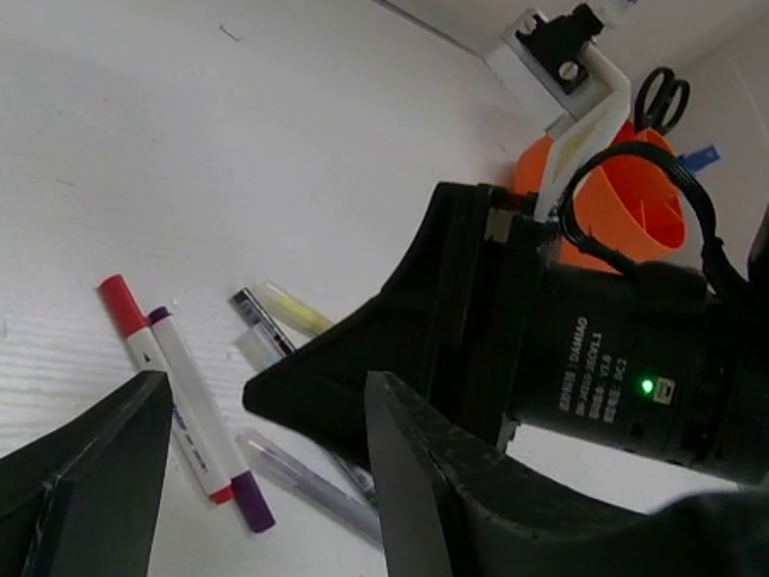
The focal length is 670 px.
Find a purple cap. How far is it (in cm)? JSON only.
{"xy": [259, 518], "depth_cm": 32.3}
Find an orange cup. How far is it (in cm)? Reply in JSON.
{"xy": [625, 203], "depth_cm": 58.0}
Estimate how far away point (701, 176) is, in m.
0.817
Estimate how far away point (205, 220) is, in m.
0.384
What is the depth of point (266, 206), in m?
0.418
